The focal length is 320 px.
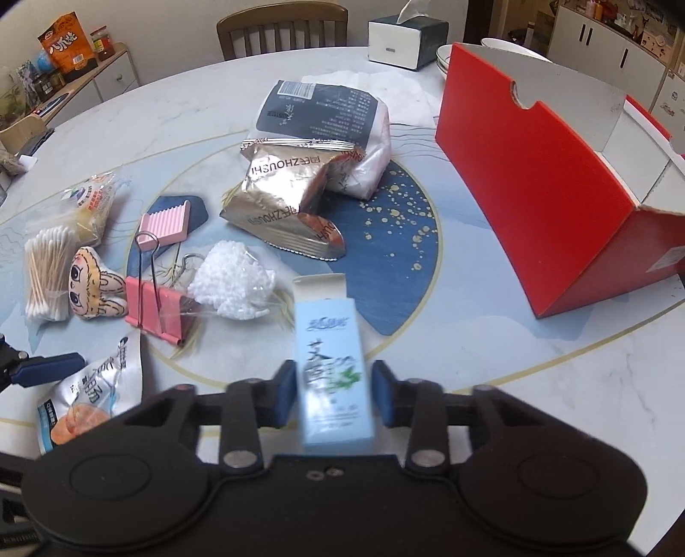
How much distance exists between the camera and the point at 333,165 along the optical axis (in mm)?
206

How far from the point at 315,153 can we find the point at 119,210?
203 mm

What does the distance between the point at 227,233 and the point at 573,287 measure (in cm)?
23.5

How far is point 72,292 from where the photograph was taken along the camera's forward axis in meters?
0.172

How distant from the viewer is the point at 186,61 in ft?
2.813

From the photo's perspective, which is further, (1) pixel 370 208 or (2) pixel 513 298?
(1) pixel 370 208

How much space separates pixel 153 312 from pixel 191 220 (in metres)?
0.094

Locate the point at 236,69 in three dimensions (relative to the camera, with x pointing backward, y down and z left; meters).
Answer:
(-0.419, -0.373, 0.165)

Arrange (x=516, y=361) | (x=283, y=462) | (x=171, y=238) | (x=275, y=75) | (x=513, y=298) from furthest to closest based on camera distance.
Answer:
(x=275, y=75)
(x=171, y=238)
(x=513, y=298)
(x=516, y=361)
(x=283, y=462)

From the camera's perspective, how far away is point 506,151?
0.182m

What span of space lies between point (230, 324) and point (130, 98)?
536mm

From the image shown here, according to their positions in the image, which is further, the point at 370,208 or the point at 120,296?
the point at 370,208

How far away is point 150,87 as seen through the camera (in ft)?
1.401

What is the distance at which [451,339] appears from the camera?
0.180 m

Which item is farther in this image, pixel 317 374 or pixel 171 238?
pixel 171 238

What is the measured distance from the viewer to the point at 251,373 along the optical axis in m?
0.173

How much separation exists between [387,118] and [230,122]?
19.7 cm

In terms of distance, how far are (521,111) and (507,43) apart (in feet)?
0.937

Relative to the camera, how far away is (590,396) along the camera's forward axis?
15.4 cm

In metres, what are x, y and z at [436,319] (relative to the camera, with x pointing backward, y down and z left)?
(-0.187, 0.017, -0.061)

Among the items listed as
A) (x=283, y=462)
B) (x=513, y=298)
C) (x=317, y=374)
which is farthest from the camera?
(x=513, y=298)

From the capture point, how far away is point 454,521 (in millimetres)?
40

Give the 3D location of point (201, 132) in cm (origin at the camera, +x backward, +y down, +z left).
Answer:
(-30.9, -18.3, 15.3)
